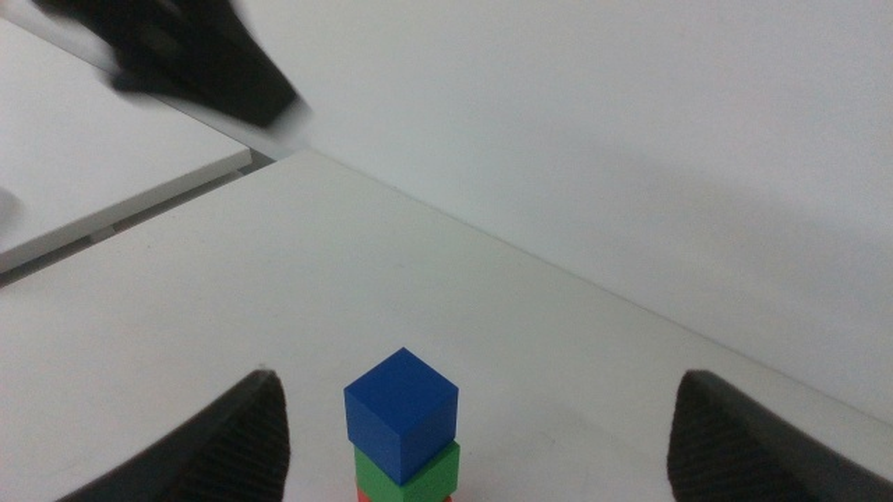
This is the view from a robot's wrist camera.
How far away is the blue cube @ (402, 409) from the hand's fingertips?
10.1 inches
